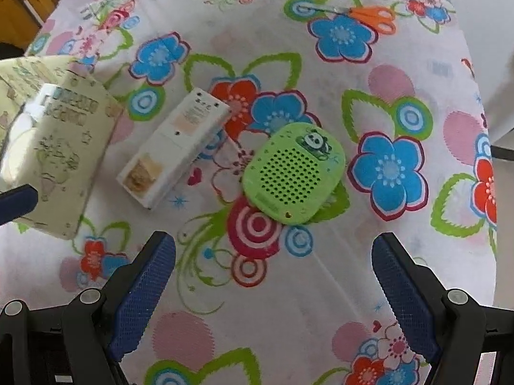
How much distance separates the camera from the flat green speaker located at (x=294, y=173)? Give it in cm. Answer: 25.5 cm
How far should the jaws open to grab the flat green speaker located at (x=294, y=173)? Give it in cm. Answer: 7.5 cm
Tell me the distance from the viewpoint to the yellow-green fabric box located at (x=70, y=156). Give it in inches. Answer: 8.8 in
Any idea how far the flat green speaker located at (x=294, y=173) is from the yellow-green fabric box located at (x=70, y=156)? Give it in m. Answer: 0.207 m
